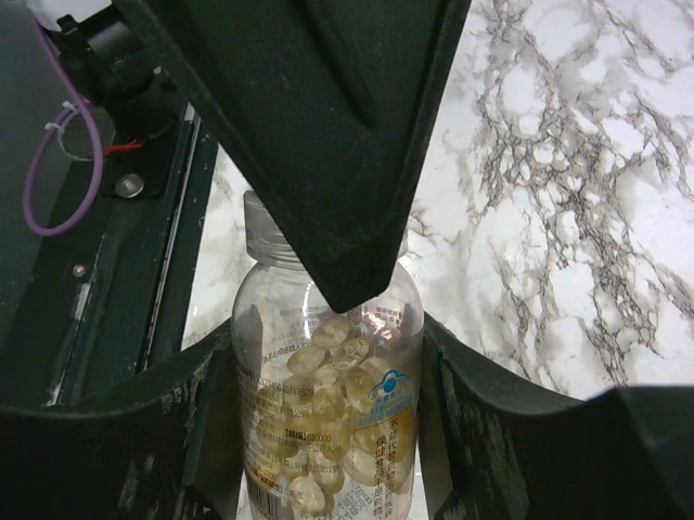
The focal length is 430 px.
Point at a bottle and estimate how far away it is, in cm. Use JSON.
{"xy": [324, 432], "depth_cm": 9.5}
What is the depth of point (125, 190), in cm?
44.4
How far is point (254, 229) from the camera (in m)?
0.092
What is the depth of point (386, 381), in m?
0.095
